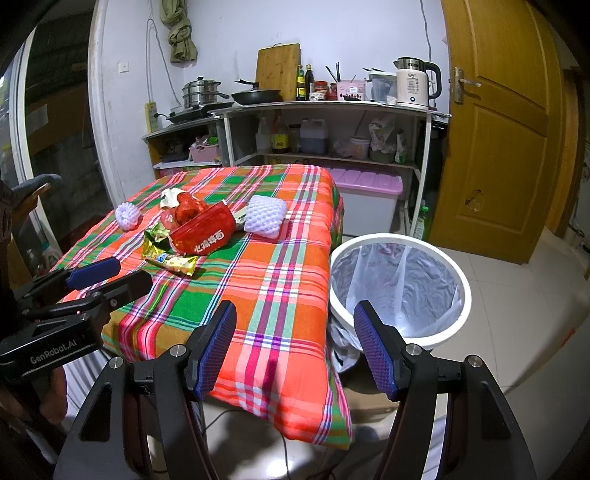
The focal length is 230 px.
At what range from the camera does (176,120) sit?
1.14 meters

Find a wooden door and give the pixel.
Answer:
[509,129]

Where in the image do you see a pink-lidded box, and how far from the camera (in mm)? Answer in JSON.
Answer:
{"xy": [369, 184], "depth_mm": 1032}

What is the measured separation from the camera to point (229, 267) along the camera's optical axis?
282 mm

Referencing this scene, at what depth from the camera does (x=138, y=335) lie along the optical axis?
0.633 ft

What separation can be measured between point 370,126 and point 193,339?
1.20 m

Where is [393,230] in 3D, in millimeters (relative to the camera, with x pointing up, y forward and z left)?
(108, 1278, -605)

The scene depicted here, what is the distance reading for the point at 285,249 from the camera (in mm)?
312

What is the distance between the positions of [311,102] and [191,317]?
0.95 meters

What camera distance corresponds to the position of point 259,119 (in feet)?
4.35

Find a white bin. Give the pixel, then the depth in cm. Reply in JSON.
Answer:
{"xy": [400, 284], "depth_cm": 43.2}

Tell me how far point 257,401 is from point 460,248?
1.33m

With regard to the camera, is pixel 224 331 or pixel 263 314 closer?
pixel 224 331

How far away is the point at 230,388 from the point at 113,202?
5.580ft

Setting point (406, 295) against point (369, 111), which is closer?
point (406, 295)

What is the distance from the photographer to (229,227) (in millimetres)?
314

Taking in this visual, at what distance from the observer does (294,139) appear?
1.30m

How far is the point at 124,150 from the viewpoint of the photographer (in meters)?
1.12

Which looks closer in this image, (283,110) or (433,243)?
(433,243)

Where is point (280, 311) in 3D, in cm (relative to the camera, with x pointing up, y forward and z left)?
(-6.5, 22.7, 1.3)
